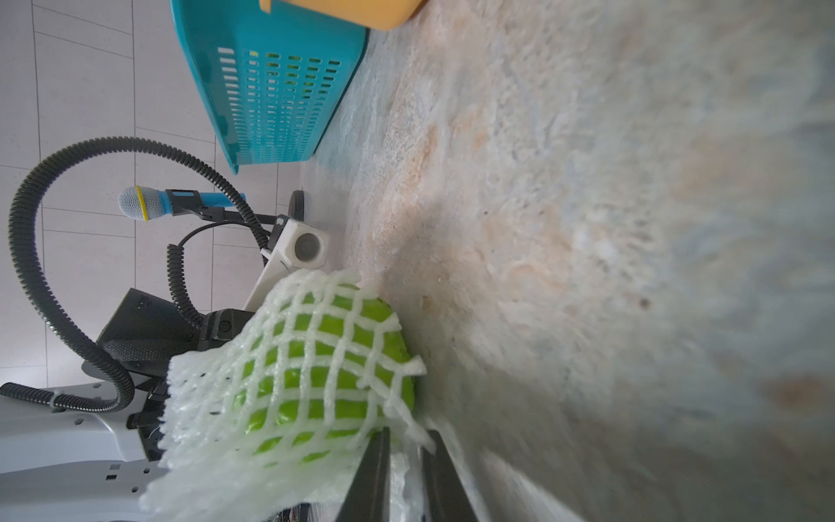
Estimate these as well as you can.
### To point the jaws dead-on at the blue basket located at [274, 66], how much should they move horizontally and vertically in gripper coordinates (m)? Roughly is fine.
0.09 meters left / 0.12 meters up.

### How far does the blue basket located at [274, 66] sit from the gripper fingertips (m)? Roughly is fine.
0.23 meters.

